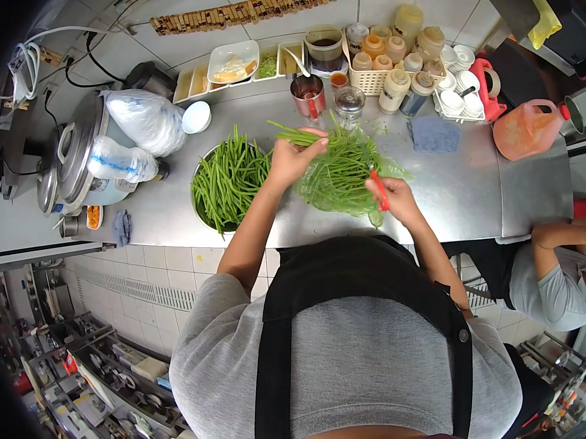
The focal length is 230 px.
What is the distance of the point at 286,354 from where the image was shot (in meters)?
0.170

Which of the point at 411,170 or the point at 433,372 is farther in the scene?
the point at 411,170

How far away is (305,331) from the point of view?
7.46 inches

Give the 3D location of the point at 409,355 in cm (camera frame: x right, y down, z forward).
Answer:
(10.1, 12.4, 15.5)

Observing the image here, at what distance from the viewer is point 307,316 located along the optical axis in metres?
0.203

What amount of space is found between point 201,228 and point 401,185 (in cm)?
57.6

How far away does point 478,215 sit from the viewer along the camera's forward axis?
49.9 cm

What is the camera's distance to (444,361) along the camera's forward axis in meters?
0.143

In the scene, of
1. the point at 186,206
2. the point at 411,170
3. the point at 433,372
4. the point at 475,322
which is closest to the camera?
the point at 433,372

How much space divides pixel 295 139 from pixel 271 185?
85 millimetres

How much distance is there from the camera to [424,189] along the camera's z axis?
53.0cm

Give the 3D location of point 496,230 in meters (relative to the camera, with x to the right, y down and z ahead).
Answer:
(0.621, 0.035, 0.481)

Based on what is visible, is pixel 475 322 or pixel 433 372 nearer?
pixel 433 372

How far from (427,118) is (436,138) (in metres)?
0.063

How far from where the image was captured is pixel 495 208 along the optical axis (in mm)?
481

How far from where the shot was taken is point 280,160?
360mm

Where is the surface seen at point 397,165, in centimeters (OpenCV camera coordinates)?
(26.0, -13.6, 51.1)

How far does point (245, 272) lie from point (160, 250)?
164.1 centimetres

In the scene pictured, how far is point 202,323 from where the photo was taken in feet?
0.732

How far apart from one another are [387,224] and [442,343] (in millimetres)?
592

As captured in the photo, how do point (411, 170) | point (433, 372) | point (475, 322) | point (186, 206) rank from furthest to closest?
point (186, 206) > point (411, 170) > point (475, 322) > point (433, 372)

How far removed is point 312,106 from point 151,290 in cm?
202.7
